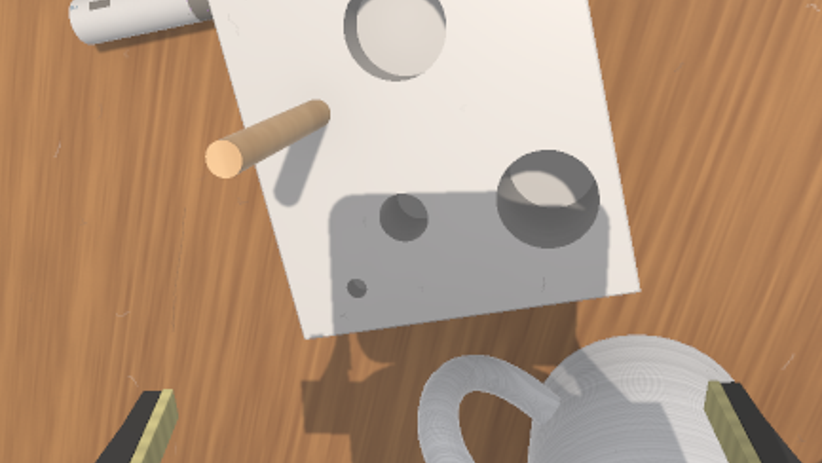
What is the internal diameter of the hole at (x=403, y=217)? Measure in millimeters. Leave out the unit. 12
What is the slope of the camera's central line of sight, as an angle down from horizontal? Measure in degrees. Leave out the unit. 69
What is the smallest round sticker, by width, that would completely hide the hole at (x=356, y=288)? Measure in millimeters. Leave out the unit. 5
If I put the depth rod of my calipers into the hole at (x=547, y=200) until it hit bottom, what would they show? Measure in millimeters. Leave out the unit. 37
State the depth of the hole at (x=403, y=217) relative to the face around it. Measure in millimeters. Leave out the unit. 21
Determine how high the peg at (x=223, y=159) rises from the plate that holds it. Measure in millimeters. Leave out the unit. 53
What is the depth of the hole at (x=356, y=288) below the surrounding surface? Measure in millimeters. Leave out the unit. 6
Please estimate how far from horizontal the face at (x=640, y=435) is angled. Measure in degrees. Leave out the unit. 90
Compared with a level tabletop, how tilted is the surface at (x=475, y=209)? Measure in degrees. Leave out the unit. 0
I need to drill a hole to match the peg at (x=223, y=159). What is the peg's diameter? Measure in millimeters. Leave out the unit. 7
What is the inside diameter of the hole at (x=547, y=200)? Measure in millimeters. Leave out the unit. 24
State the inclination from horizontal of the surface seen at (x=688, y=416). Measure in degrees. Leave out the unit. 90
